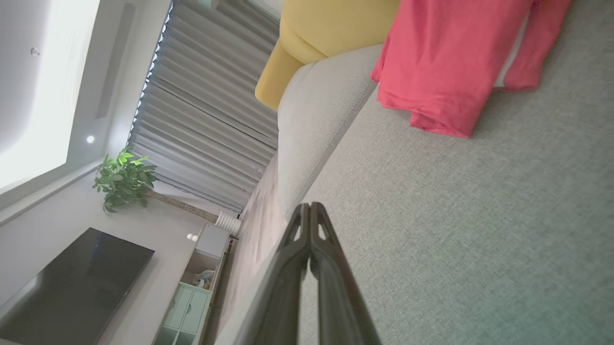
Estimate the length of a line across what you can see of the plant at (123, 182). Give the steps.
Physical size ~ 71.9 cm
Opposite edges: (112, 212), (133, 159)
Size in the image = sqrt((133 - 112)**2 + (212 - 159)**2) = 57 px
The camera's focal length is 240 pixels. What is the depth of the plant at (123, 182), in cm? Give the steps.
Distance from the camera = focal length * physical size / size in the image = 240 * 71.9 / 57 = 302.7 cm
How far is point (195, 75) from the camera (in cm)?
320.2
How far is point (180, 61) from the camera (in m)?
3.11
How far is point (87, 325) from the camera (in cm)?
178.8
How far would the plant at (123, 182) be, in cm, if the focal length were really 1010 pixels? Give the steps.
Distance from the camera = focal length * physical size / size in the image = 1010 * 71.9 / 57 = 1274.0 cm
